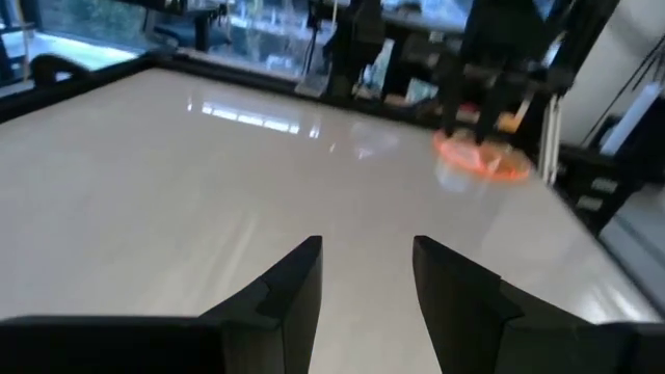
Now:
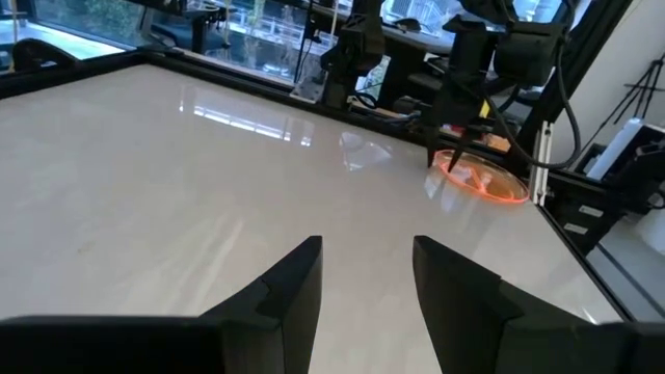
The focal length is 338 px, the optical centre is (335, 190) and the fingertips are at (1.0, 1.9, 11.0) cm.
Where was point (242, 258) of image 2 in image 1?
[259, 251]
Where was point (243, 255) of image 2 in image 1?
[260, 248]
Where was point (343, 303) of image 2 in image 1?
[348, 297]
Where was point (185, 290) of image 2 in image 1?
[207, 283]
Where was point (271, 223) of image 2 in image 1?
[285, 216]
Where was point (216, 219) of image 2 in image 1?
[232, 215]
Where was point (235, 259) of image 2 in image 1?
[252, 252]
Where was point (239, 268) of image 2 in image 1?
[256, 261]
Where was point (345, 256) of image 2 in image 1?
[352, 249]
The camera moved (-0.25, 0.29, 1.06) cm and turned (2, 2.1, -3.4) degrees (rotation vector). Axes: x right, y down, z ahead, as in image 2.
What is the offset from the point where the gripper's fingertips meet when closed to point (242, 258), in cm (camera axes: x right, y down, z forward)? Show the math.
Same point in image 1: (259, 251)
Lens distortion: small
With the camera's turn undone = (259, 251) rotated by (-2, -2.1, 3.4) degrees = (241, 259)
Shift in x = 241 - 242 = -1 px, too small to triangulate
Depth: about 27.9 cm
Right of the camera = (x - centre x) * depth / focal length = (242 - 335) * 27.9 / 338 = -7.7 cm
Down from the camera = (y - centre y) * depth / focal length = (258 - 190) * 27.9 / 338 = 5.6 cm
From the fingertips = (right, down, depth) - fingertips = (-7.7, 5.6, 27.9) - (1.0, 1.9, 11.0) = (-8.7, 3.7, 16.9) cm
If I closed now, would that point be between the fingertips? no
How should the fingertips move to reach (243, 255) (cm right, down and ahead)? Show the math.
Same point in image 1: (260, 248)
Lens distortion: small
With the camera's turn undone = (260, 248) rotated by (-2, -2.1, 3.4) degrees = (243, 256)
Shift in y = 256 - 255 = 1 px, too small to triangulate
Depth: about 28.2 cm
Right of the camera = (x - centre x) * depth / focal length = (243 - 335) * 28.2 / 338 = -7.7 cm
Down from the camera = (y - centre y) * depth / focal length = (255 - 190) * 28.2 / 338 = 5.4 cm
From the fingertips = (right, down, depth) - fingertips = (-7.7, 5.4, 28.2) - (1.0, 1.9, 11.0) = (-8.7, 3.5, 17.2) cm
If I closed now, would that point be between the fingertips? no
